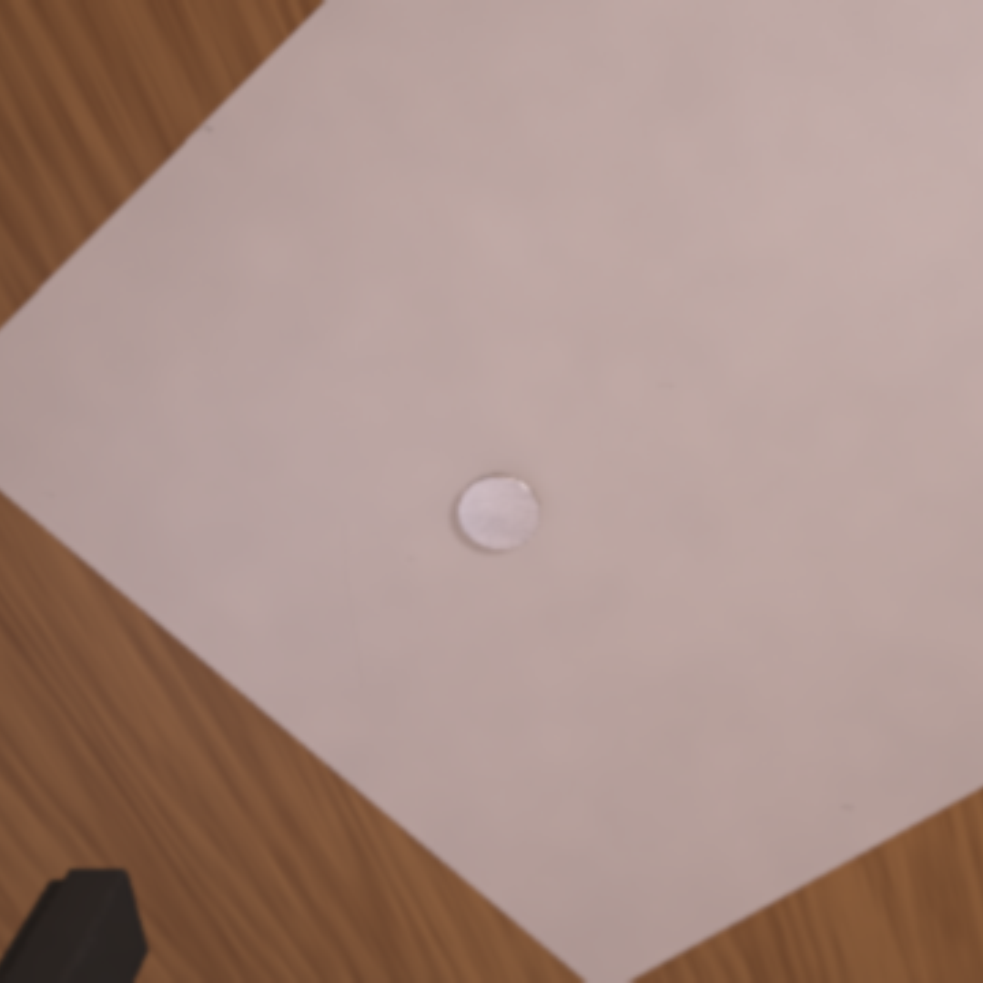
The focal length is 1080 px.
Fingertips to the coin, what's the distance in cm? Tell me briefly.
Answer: About 19.4 cm from the coin.
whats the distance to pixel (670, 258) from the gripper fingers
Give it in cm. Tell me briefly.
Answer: 18.8 cm.
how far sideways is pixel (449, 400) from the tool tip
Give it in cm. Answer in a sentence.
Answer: That's 4.4 cm to the left.
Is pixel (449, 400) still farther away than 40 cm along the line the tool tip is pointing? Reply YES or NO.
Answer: NO
